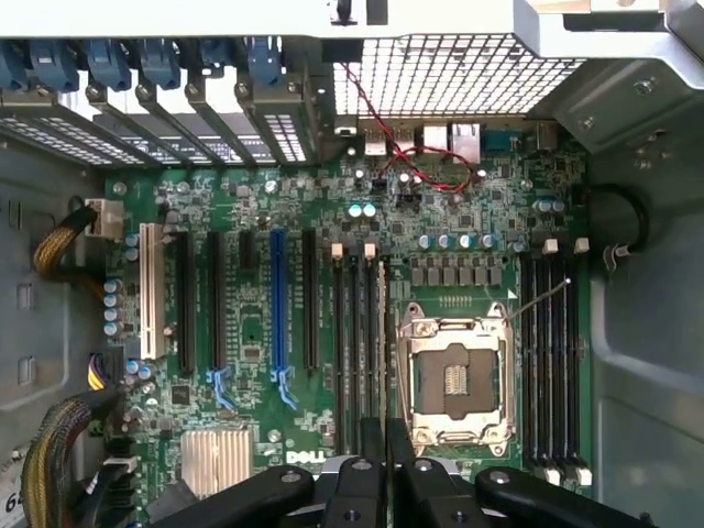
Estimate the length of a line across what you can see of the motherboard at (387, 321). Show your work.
Physical size ≈ 32.2 cm
Endpoints: (107, 338), (587, 309)
Apparent size = √((587 − 107)² + (338 − 309)²) = 481 px
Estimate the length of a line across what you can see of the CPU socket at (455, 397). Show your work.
Physical size ≈ 8.2 cm
Endpoints: (455, 319), (455, 443)
Apparent size = 443 − 319 = 124 px
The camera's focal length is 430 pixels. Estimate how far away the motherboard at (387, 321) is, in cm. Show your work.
Depth = focal length × physical size ÷ apparent size = 430 × 32.2 ÷ 481 = 28.8 cm
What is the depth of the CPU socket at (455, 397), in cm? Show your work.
Depth = focal length × physical size ÷ apparent size = 430 × 8.2 ÷ 124 = 28.4 cm
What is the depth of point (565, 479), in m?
0.279
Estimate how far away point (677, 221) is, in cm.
21.5
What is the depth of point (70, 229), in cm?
22.2
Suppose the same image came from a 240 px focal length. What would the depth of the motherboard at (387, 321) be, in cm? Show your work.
Depth = focal length × physical size ÷ apparent size = 240 × 32.2 ÷ 481 = 16.1 cm
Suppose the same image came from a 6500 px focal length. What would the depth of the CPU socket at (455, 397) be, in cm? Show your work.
Depth = focal length × physical size ÷ apparent size = 6500 × 8.2 ÷ 124 = 429.8 cm
